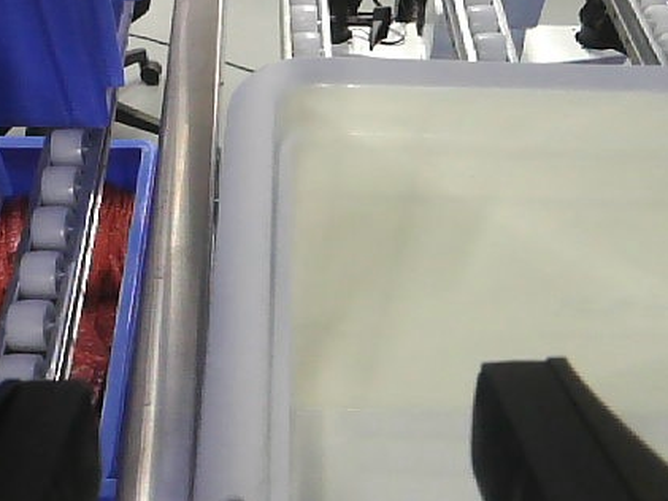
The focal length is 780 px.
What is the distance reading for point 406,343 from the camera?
1.223ft

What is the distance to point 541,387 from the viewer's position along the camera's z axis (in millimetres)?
106

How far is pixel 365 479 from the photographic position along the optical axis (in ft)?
1.199

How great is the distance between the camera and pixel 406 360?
1.256 ft

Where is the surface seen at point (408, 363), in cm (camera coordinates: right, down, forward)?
(3.5, 5.4, 38.5)

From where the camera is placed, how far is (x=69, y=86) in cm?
53.6

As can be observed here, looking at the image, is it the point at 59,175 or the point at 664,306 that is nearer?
the point at 664,306

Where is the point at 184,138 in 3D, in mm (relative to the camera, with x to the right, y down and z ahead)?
(-102, -76, 532)

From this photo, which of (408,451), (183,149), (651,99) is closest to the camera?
(651,99)

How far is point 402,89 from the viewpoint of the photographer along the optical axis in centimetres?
27.3

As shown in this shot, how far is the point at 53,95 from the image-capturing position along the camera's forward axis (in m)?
0.539

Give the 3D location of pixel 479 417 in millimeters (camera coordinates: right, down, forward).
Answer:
(20, 24, 115)

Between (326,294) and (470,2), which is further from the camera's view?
(470,2)

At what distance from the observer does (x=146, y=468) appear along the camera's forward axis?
36.6 cm

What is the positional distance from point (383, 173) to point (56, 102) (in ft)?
1.098

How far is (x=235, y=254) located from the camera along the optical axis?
22.5cm

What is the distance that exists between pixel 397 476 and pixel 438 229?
0.403 feet

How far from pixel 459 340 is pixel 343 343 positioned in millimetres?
53

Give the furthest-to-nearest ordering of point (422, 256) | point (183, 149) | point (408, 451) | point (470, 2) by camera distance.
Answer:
point (470, 2), point (183, 149), point (408, 451), point (422, 256)

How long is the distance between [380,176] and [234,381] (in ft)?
0.404

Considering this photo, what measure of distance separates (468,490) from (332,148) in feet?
0.584

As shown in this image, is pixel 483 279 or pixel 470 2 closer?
pixel 483 279

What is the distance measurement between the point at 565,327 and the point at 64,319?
295 millimetres
